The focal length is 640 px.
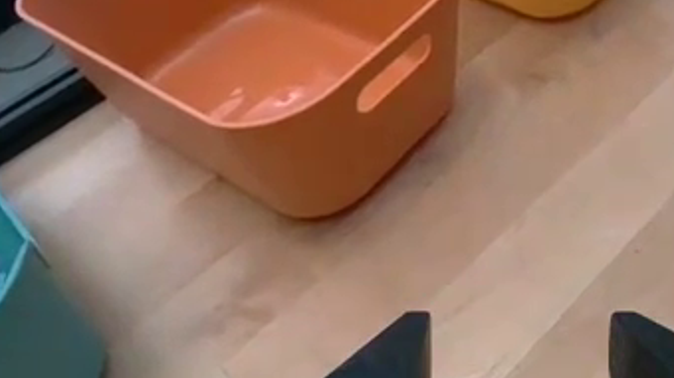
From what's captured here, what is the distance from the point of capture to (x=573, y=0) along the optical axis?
34.9 cm

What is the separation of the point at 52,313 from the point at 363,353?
196 millimetres

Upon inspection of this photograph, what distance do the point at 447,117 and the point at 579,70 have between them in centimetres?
7.7

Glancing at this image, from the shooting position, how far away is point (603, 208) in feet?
0.899

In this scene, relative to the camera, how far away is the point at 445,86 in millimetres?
315

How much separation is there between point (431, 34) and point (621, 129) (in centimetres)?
10.7

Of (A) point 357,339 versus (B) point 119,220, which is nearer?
(A) point 357,339

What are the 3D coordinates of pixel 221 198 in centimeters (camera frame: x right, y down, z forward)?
(-5.7, 0.6, 34.2)

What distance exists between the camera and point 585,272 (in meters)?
0.257

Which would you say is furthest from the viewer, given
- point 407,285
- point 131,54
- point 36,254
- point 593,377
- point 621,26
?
point 131,54

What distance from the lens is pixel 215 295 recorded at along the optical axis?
30.2 centimetres

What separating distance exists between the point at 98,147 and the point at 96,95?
0.139 ft

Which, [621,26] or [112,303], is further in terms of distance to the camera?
[621,26]

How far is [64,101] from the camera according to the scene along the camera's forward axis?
0.413 m

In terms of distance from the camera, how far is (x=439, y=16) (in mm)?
276

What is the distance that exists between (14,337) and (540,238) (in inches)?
7.95

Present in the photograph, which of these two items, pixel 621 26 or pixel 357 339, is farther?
pixel 621 26

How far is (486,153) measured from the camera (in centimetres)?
31.4

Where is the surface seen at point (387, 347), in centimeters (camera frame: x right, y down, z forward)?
(0.7, 2.2, 8.9)

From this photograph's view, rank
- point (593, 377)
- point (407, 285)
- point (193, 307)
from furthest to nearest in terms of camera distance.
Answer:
point (193, 307)
point (407, 285)
point (593, 377)

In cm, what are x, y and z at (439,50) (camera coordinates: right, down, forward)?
(4.7, -6.3, 29.2)

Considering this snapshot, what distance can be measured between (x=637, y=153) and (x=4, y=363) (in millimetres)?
270

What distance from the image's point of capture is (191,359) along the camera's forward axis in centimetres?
28.4
